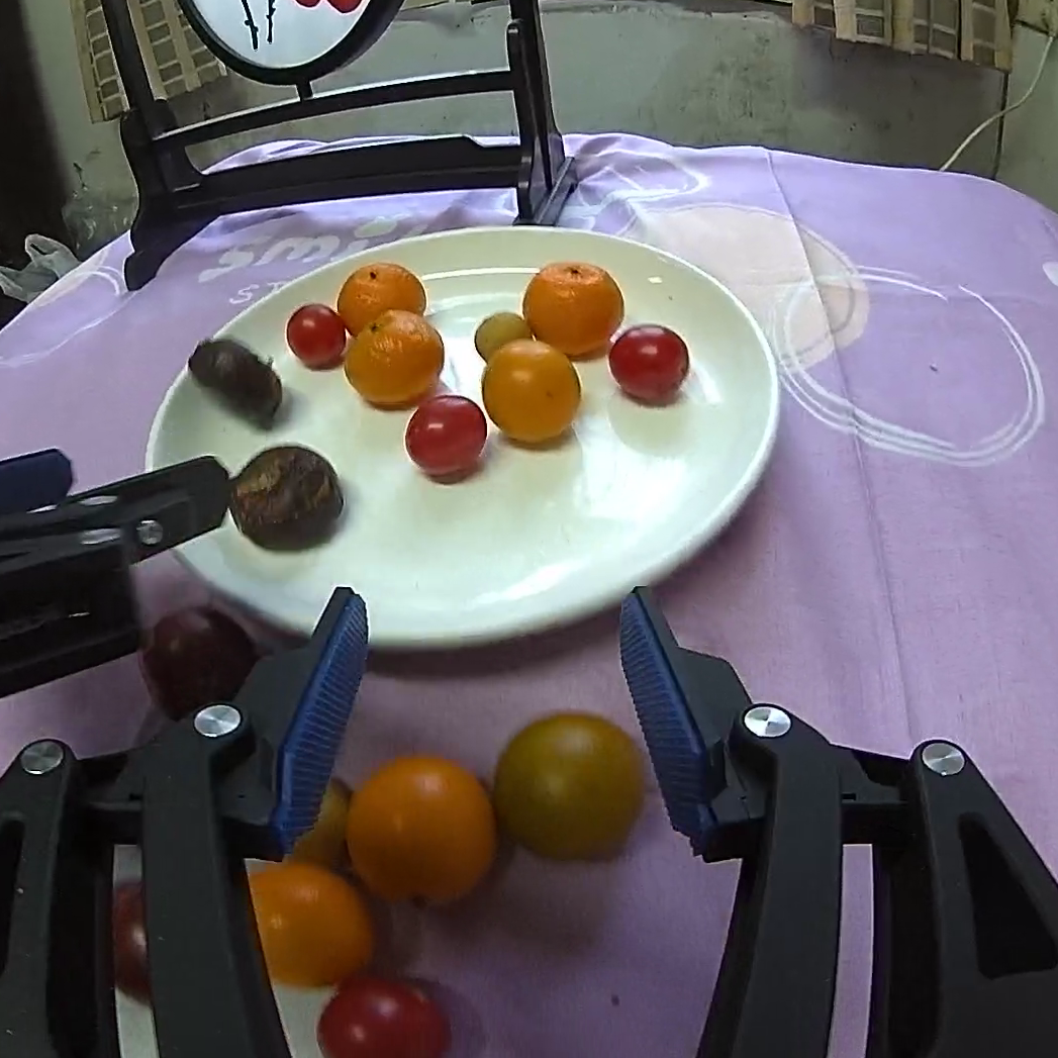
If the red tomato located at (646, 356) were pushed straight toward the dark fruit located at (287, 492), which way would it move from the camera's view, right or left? Left
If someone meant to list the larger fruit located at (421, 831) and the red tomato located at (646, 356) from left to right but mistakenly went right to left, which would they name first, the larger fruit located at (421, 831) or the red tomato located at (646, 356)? The red tomato
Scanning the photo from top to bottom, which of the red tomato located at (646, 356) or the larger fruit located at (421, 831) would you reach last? The larger fruit
